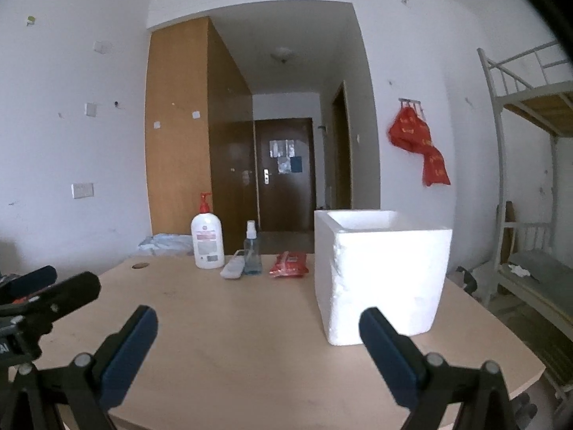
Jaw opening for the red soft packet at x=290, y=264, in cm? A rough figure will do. roughly 7 cm
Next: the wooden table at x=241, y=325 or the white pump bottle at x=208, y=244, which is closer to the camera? the wooden table
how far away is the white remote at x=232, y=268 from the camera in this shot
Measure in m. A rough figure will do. roughly 0.58 m
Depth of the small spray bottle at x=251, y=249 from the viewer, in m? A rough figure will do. roughly 0.57 m
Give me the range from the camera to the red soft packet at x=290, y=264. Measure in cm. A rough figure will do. roughly 54 cm
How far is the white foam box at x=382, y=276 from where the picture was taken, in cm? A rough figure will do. roughly 26 cm
